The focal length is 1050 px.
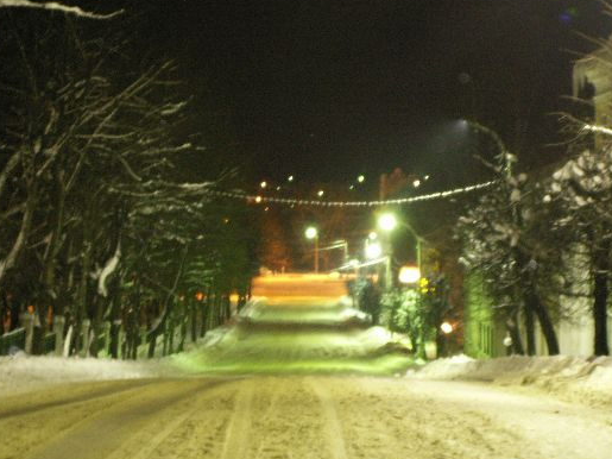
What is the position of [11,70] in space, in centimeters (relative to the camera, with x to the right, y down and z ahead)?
(-840, -452, 2996)

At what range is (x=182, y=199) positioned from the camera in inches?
1648

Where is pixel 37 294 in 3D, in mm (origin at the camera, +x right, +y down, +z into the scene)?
(-8641, 2081, 33636)

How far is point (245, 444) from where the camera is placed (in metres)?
10.6

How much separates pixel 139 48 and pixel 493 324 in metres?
21.6

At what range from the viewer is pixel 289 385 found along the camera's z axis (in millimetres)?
19076

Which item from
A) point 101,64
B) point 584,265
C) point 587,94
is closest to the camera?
point 584,265

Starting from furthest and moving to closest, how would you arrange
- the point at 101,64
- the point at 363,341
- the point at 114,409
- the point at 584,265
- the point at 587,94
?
the point at 363,341 → the point at 587,94 → the point at 101,64 → the point at 584,265 → the point at 114,409

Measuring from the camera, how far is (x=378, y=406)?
46.8ft

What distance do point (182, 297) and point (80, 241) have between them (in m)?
21.8

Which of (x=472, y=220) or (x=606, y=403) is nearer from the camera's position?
(x=606, y=403)

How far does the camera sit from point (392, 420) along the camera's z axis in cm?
1251

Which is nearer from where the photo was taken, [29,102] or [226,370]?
[29,102]

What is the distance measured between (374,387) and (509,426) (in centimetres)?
700

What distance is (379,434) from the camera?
11279mm

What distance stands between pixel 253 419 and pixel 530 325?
20.9 m

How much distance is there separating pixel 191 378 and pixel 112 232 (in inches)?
580

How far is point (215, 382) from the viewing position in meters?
21.7

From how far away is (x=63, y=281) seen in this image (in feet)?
117

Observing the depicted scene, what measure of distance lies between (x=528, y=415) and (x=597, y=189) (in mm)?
11222

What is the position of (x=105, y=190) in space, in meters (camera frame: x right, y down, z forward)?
(-6.77, -1.30, 35.43)

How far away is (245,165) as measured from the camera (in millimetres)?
55905

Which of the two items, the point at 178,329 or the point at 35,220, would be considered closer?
the point at 35,220
